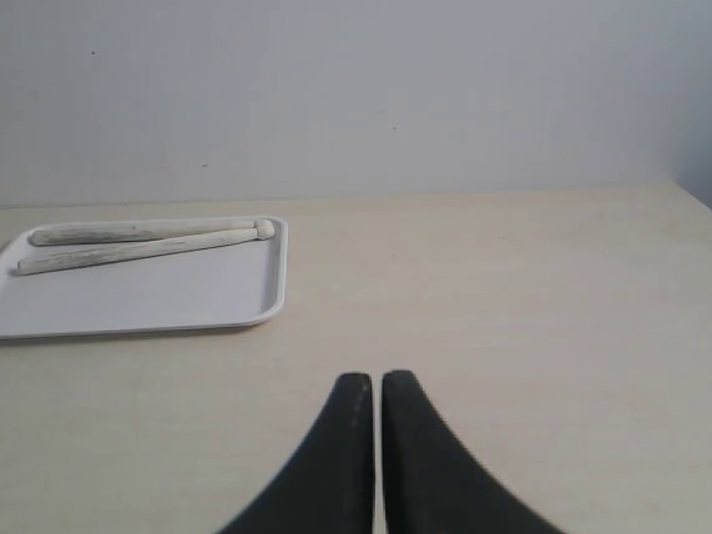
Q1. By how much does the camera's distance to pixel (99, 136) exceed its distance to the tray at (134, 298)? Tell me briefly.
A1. Looks like 13.6 cm.

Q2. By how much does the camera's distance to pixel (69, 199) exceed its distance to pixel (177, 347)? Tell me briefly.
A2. Looks like 23.4 cm.

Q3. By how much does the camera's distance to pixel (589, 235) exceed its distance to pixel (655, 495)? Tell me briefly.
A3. Looks like 27.1 cm.

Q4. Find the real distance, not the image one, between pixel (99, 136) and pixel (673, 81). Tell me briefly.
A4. I'd say 61.0 cm.

